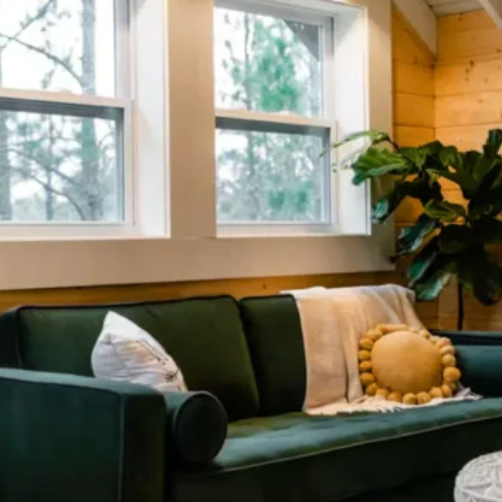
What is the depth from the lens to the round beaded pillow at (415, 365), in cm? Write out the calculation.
Edge pixels: (358, 366), (458, 366)
Physical size across the line of sight ≈ 35.0 cm
Size in pixels = 458 − 358 = 100 px
Focal length ≈ 1190 px
Distance = focal length × physical size / size in pixels = 1190 × 35.0 / 100 = 416.5 cm
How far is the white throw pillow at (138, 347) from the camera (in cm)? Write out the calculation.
Edge pixels: (91, 352), (187, 388)
Physical size across the line of sight ≈ 28.6 cm
Size in pixels = √((187 − 91)² + (388 − 352)²) = 103 px
Distance = focal length × physical size / size in pixels = 1190 × 28.6 / 103 = 330.4 cm
